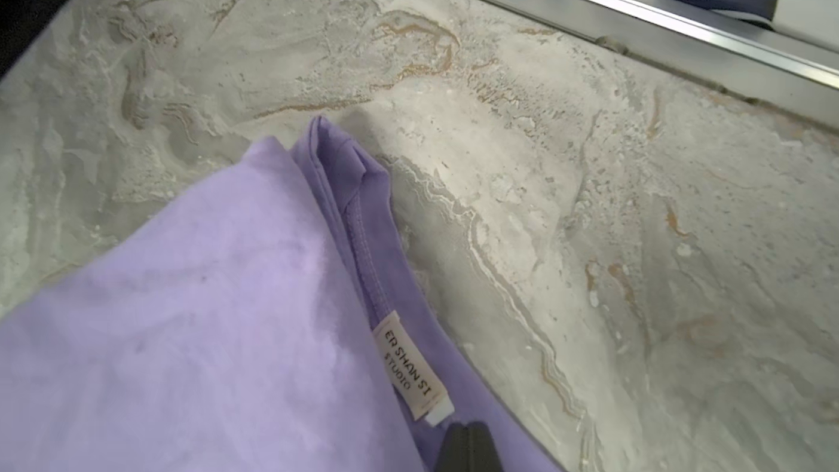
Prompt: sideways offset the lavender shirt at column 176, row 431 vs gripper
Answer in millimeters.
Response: Left: 102 millimetres

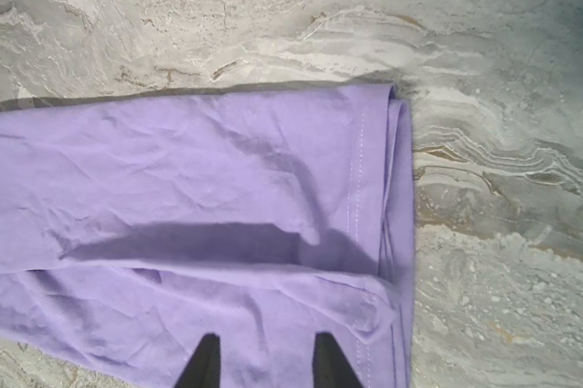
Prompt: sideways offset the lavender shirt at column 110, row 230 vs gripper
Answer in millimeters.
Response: Left: 145 millimetres

